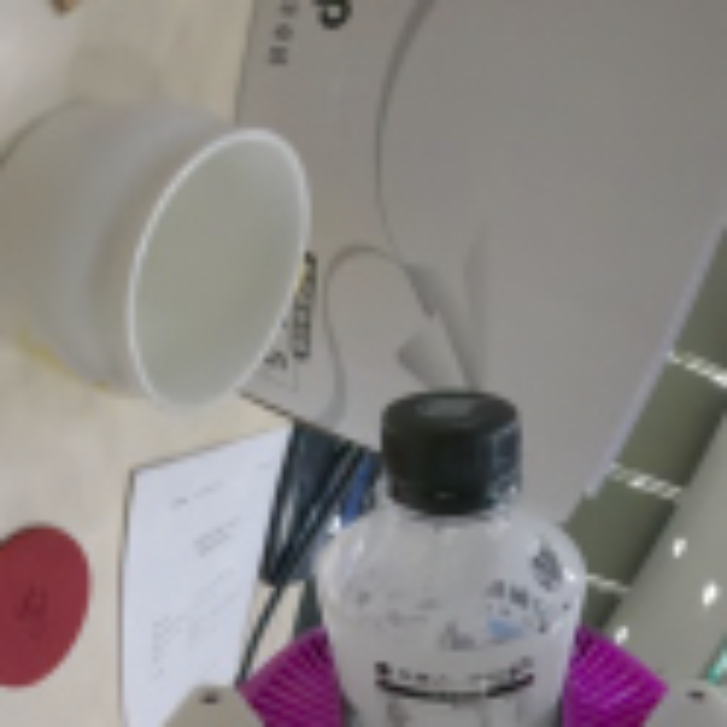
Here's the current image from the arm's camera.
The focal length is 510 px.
Looking through the camera, the spot at (149,595) is about 11 inches away.
The depth of the spot at (26,325) is 5 inches.
A straight line from the spot at (249,724) to the spot at (149,595) would be 10 inches long.
The additional distance from the camera to the spot at (155,612), beyond the spot at (618,319), is 4 inches.
